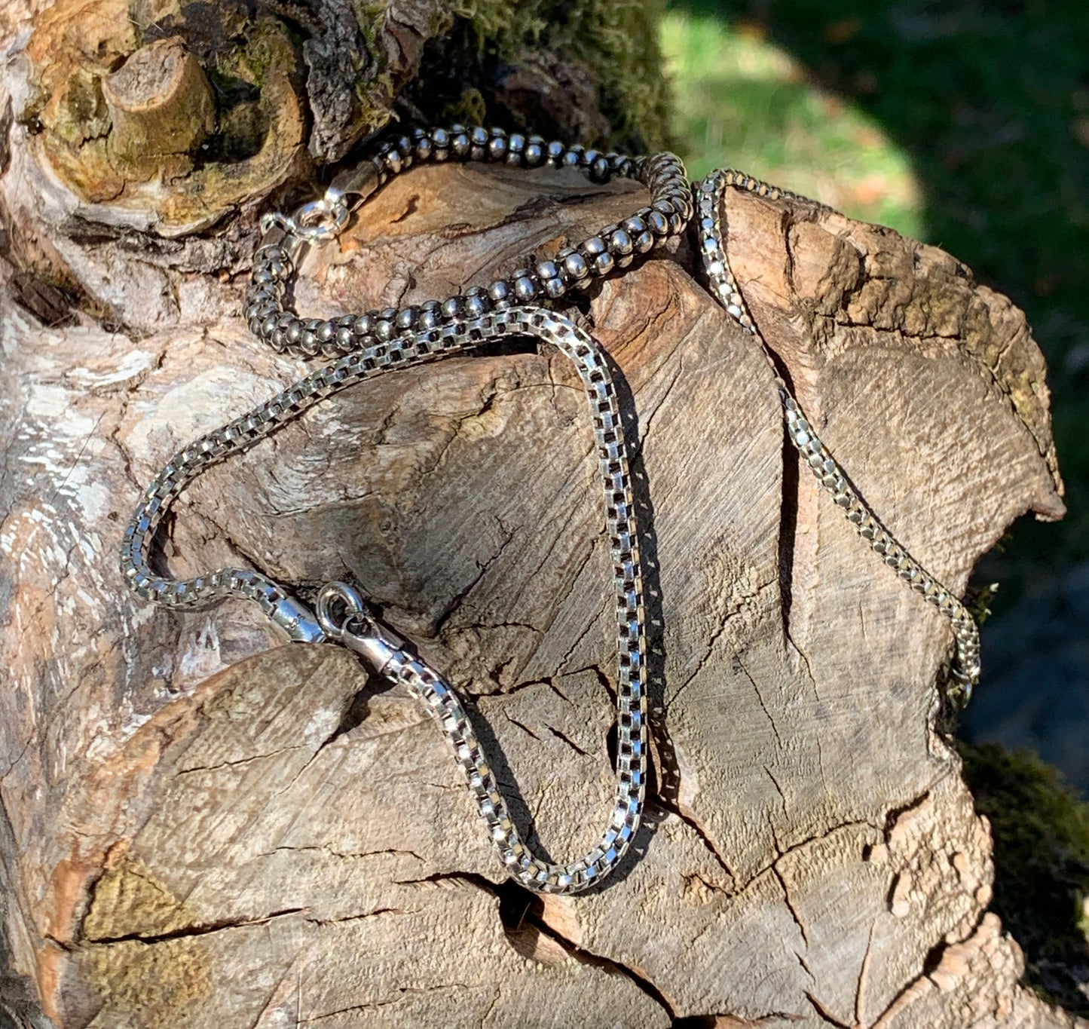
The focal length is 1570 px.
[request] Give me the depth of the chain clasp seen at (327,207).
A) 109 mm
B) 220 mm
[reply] B
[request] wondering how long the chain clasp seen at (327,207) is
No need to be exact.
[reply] 18 mm
